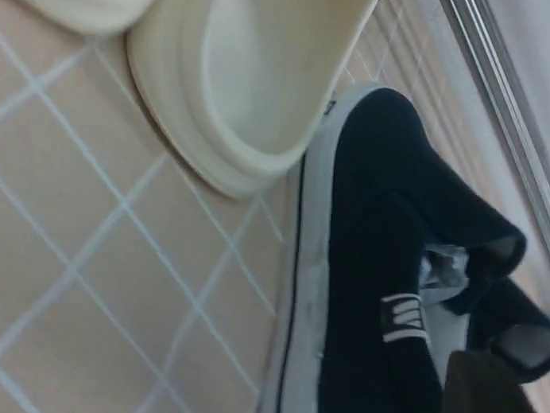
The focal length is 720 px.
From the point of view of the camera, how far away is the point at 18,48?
21.6cm

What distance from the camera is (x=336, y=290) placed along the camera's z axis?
0.29 meters

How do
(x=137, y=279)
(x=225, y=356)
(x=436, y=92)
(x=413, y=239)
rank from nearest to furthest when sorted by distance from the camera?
(x=137, y=279) < (x=225, y=356) < (x=413, y=239) < (x=436, y=92)

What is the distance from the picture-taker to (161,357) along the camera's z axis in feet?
0.76

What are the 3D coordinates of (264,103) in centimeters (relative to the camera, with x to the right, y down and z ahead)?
(-0.5, -4.3, 30.5)

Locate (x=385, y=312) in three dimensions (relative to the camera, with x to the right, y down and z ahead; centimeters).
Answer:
(4.2, 4.0, 27.0)

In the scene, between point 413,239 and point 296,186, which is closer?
point 413,239

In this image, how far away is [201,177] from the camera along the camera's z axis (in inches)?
11.24

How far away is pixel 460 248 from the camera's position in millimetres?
326

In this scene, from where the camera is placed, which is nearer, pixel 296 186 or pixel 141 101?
pixel 141 101

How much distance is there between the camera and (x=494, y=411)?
95mm

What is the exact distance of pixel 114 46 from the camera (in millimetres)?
260

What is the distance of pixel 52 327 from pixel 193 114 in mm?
96

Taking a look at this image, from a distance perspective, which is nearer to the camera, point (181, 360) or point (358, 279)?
point (181, 360)

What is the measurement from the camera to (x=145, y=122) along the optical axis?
263 mm

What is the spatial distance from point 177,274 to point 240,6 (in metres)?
0.14

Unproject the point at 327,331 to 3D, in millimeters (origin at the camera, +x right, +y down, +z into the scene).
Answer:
(20, 48, 276)

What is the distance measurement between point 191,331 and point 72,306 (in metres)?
0.06

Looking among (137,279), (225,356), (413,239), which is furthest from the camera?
(413,239)

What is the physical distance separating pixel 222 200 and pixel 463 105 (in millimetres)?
526

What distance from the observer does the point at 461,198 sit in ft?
1.09

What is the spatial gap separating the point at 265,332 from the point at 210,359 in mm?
43

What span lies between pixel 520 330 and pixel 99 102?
0.24 m
